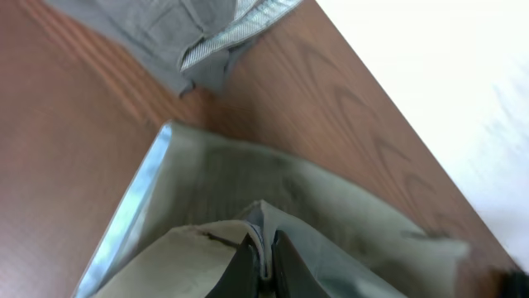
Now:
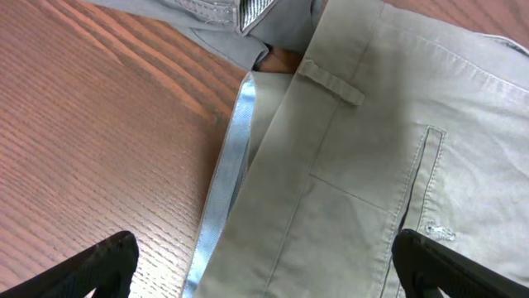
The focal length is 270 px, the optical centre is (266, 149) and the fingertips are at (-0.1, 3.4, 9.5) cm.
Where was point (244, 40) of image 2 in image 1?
[179, 74]
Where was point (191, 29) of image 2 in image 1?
[143, 58]
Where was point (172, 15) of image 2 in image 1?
[133, 46]
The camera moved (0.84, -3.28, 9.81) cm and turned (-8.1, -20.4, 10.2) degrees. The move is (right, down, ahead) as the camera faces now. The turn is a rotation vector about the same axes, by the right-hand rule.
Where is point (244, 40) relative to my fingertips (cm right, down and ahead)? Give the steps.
Same point in image 1: (179, 74)
Lens distortion: small
With the camera's turn undone = (179, 74) rotated by (8.1, 20.4, -10.2) degrees = (261, 45)
Disparity in x = 261 - 244 = 17 px
Pixels from centre = 261 - 266 = -5 px
Depth = (focal length * move right - pixels from centre * move ahead) / disparity = (270 * 0.84 - (-5) * 9.81) / 17 = (226.8 - (-49.05)) / 17 = 275.85 / 17 = 16.2 cm
Right of the camera = (x - centre x) * depth / focal length = (244 - 266) * 16.2 / 270 = -1.3 cm
Down from the camera = (y - centre y) * depth / focal length = (40 - 149) * 16.2 / 270 = -6.5 cm
Offset = (right, down, depth) - fingertips = (-1.3, -6.5, 16.2) - (-0.1, 3.4, 9.5) = (-1.2, -9.9, 6.7) cm
Is that point where the fingertips would close? no
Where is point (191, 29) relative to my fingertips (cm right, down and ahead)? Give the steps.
Same point in image 1: (143, 58)
Lens distortion: small
With the camera's turn undone = (143, 58) rotated by (8.1, 20.4, -10.2) degrees = (227, 39)
Disparity in x = 227 - 191 = 36 px
Pixels from centre = 227 - 266 = -39 px
Depth = (focal length * move right - pixels from centre * move ahead) / disparity = (270 * 0.84 - (-39) * 9.81) / 36 = (226.8 - (-382.59)) / 36 = 609.39 / 36 = 16.9 cm
Right of the camera = (x - centre x) * depth / focal length = (191 - 266) * 16.9 / 270 = -4.7 cm
Down from the camera = (y - centre y) * depth / focal length = (29 - 149) * 16.9 / 270 = -7.5 cm
Offset = (right, down, depth) - fingertips = (-4.7, -7.5, 16.9) - (-0.1, 3.4, 9.5) = (-4.6, -10.9, 7.4) cm
Is that point where the fingertips would close? no
